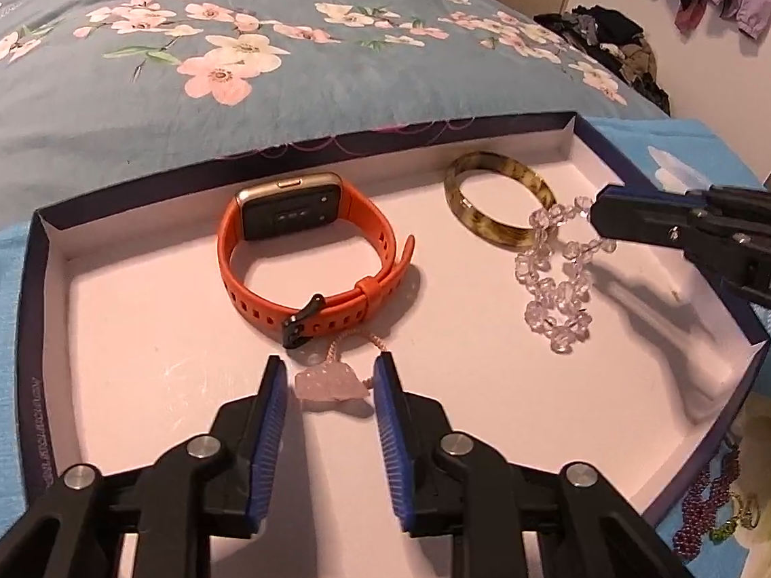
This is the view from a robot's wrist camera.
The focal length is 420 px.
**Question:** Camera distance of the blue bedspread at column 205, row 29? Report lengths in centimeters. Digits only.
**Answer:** 43.3

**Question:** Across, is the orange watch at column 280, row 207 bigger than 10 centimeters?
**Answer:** no

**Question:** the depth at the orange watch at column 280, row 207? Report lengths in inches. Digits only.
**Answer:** 6.3

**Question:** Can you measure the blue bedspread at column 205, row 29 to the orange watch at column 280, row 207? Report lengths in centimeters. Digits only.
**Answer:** 39.7

